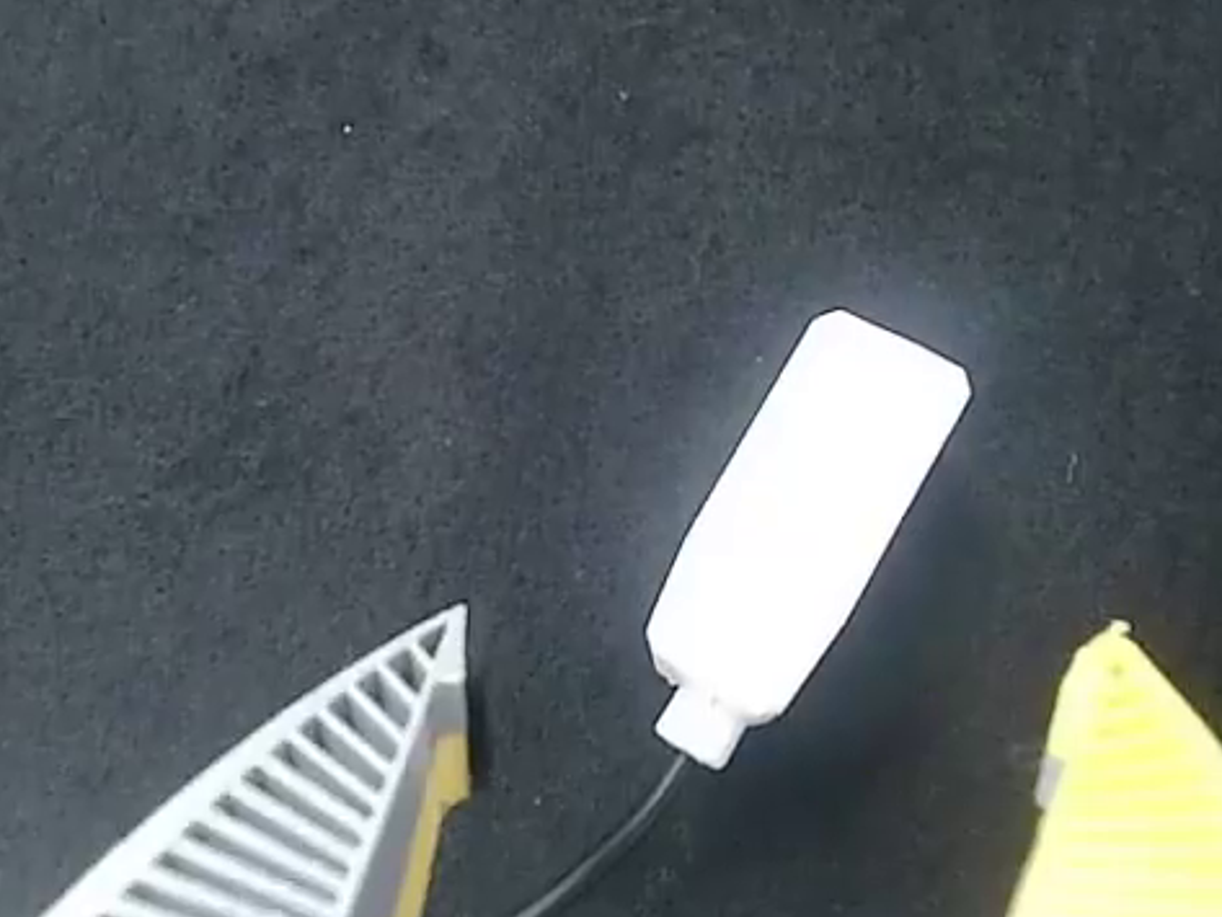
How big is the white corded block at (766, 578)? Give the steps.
Physical span ≈ 5.5 cm
Edges: (672, 743), (903, 339)
Apparent span = √((903 - 672)² + (743 - 339)²) = 465 px
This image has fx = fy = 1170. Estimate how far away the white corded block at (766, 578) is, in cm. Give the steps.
Depth = focal length · physical span / apparent span = 1170 · 5.5 / 465 = 13.8 cm
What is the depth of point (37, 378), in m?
0.188
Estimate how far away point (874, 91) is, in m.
0.178
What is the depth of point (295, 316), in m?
0.184
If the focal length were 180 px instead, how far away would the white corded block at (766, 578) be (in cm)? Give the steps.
Depth = focal length · physical span / apparent span = 180 · 5.5 / 465 = 2.1 cm
